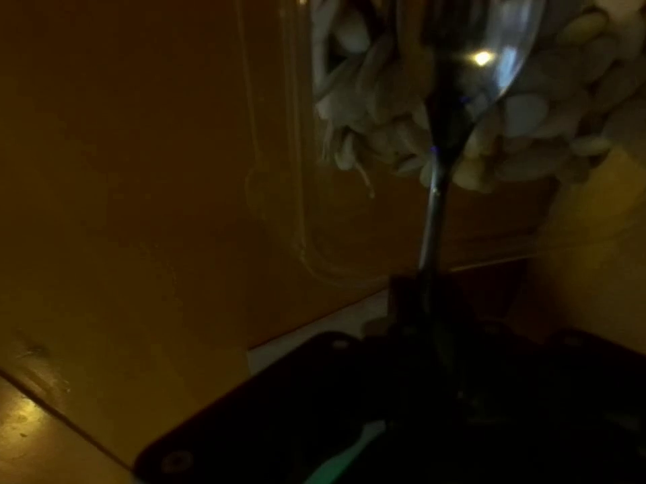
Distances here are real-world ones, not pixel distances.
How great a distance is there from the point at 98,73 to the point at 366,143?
0.294 ft

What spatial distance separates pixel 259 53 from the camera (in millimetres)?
166

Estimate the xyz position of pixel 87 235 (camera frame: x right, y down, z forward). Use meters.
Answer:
(-0.099, -0.003, 0.210)

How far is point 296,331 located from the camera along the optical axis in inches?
12.03

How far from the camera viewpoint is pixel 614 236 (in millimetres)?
216

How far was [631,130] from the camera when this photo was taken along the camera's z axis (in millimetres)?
179

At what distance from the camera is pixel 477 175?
0.184m

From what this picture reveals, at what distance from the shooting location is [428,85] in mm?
145

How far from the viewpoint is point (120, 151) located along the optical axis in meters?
0.182

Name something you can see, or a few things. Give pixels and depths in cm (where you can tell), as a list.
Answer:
- spoon [438, 178]
- lunchbox [297, 167]: 20.8 cm
- table [124, 221]: 20.8 cm

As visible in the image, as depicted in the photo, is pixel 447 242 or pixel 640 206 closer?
pixel 640 206

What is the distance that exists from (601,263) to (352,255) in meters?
0.120

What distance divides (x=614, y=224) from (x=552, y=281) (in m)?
0.063

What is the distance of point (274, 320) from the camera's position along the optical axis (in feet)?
0.965

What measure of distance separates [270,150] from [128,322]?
130mm

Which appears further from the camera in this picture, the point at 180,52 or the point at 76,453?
the point at 76,453

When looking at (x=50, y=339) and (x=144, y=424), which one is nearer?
(x=50, y=339)

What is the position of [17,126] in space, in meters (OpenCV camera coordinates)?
(-0.101, -0.038, 0.166)
